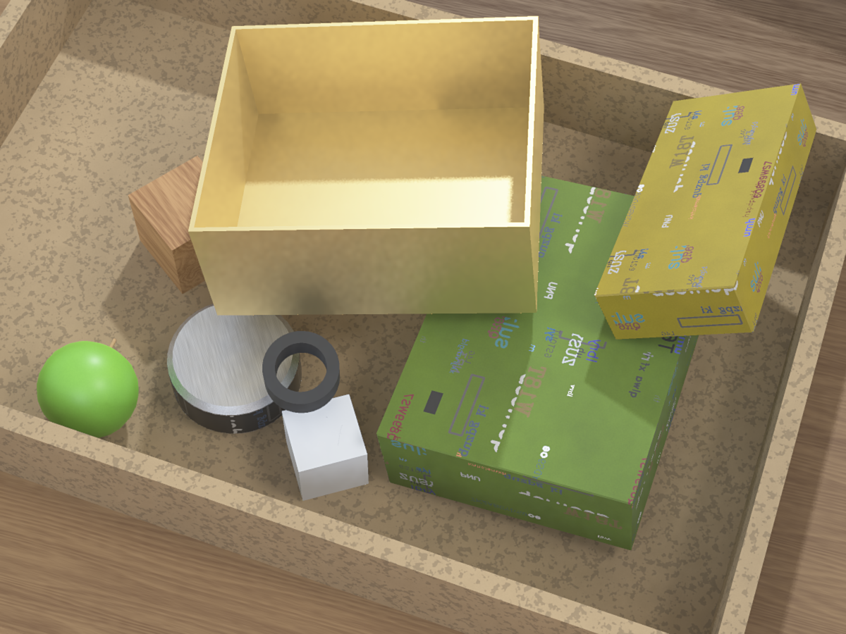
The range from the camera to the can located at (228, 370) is 99.5cm.
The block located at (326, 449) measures 4.5cm across.
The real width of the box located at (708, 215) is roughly 9.7cm.
